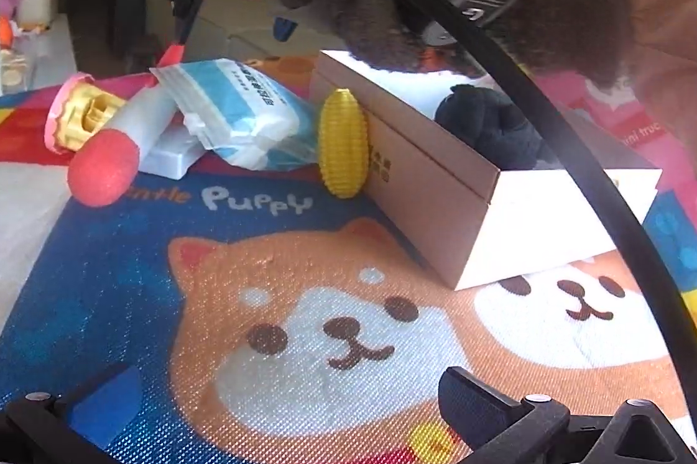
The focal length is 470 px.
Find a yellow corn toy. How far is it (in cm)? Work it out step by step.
Position in the image: (345, 145)
Edges: (340, 89), (345, 198)
Size in the image = sqrt((345 - 340)**2 + (198 - 89)**2) = 109 px
Real size ~ 6.6 cm
Distance from the camera = focal length * real size / size in the image = 470 * 6.6 / 109 = 28.5 cm
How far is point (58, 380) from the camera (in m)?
0.15
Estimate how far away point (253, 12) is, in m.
1.43
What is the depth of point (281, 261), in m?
0.23
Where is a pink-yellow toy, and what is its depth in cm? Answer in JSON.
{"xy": [78, 122], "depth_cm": 25.7}
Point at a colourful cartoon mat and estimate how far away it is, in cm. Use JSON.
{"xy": [318, 318], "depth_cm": 19.6}
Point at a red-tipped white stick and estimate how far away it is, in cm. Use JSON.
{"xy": [113, 151], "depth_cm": 20.1}
